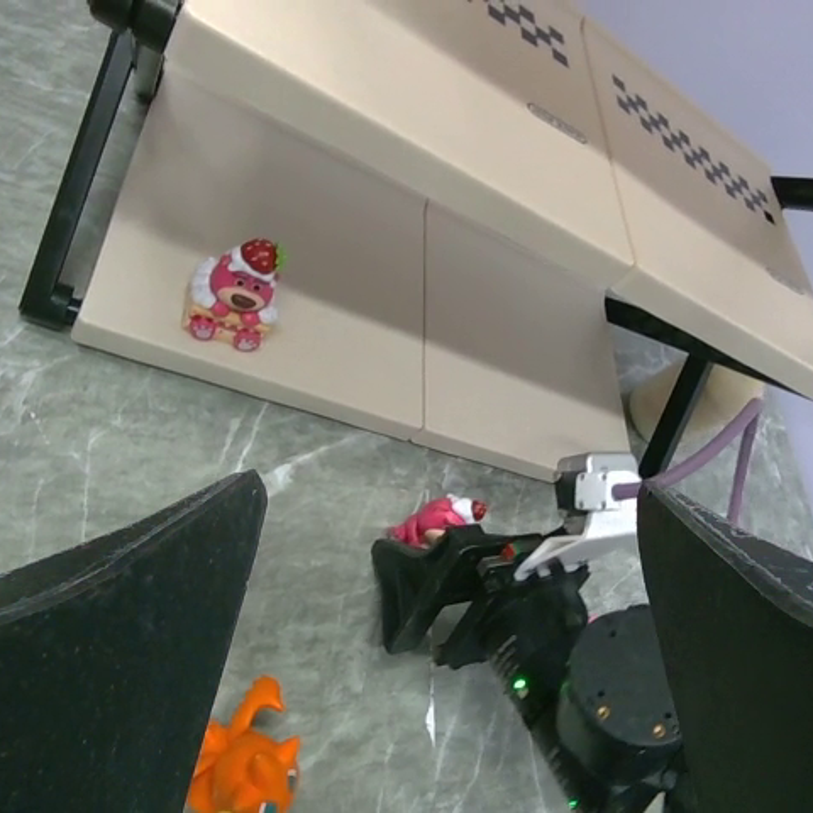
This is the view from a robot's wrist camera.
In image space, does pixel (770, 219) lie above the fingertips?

Yes.

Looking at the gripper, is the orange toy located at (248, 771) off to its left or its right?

Left.

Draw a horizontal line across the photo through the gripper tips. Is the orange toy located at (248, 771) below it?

Yes.

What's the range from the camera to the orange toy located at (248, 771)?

11.7 in.

